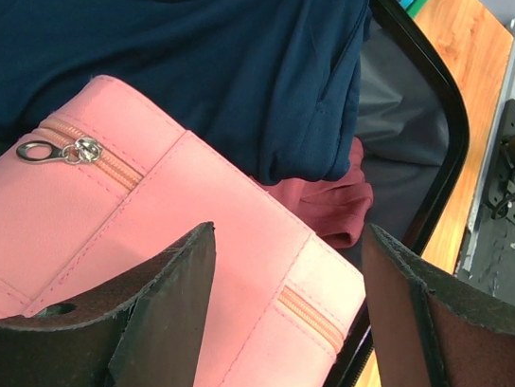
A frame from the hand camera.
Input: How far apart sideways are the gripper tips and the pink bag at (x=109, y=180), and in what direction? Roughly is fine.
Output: Probably 8 centimetres to the left.
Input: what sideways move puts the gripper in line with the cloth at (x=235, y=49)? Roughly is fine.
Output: About 4 centimetres to the left, I think.
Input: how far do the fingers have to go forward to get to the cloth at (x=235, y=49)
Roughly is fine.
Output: 15 centimetres ahead.
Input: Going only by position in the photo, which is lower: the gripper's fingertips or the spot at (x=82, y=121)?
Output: In the photo, the gripper's fingertips appear lower than the spot at (x=82, y=121).
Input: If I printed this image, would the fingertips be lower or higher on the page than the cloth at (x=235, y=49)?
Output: The fingertips are lower in the image.
